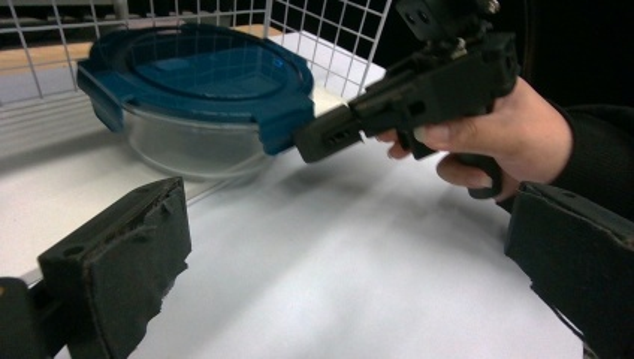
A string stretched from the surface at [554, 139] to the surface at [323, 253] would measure 6 inches.
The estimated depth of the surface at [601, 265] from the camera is 3 inches.
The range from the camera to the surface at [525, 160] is 8 inches.
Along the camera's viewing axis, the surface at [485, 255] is 10 inches out.
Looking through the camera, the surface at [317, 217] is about 10 inches away.
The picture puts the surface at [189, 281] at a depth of 7 inches.
